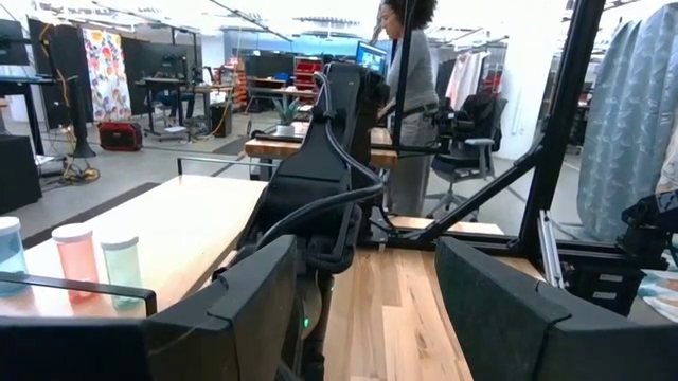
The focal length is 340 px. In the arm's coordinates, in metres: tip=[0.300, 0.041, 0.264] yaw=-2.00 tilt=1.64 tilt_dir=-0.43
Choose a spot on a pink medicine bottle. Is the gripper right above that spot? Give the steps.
Pink medicine bottle: pixel (71, 236)
Spot straight below the gripper: below the picture
Gap right in the picture: about -0.220 m
Gap up in the picture: about 0.146 m
Picture right, in the arm's axes = (cos(yaw), sin(yaw)) = (cos(-2.00), sin(-2.00)) = (-0.416, -0.909)
Picture up, in the arm's axes = (-sin(yaw), cos(yaw)) = (0.909, -0.416)
Move = gap right * picture right + gap up * picture up = -0.220 * (-0.416, -0.909) + 0.146 * (0.909, -0.416) = (0.224, 0.139) m
Goal = tip + move = (0.300, 0.041) + (0.224, 0.139) = (0.524, 0.180) m
Length of the move = sqrt(0.224^2 + 0.139^2) = 0.264 m
Lined up (within 0.02 m)? 0.264 >= 0.02, so no
